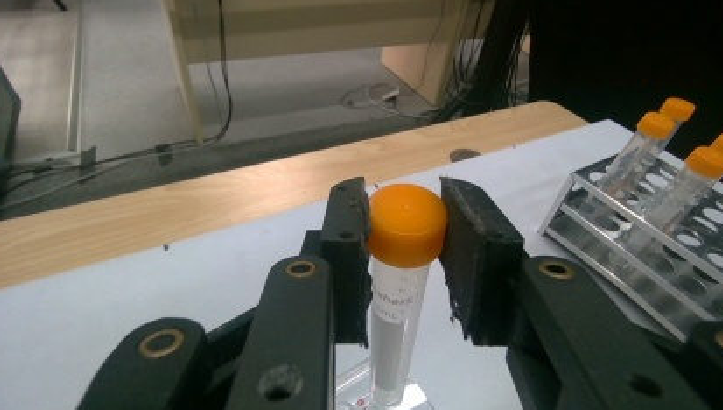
Point to a tube.

(x=405, y=284)

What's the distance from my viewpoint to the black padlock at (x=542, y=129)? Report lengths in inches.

Not in this picture.

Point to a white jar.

Not in frame.

Quick check: how far is the spot at pixel (x=662, y=319) from the spot at pixel (x=426, y=160)? Report lengths in inches.

About 10.9 inches.

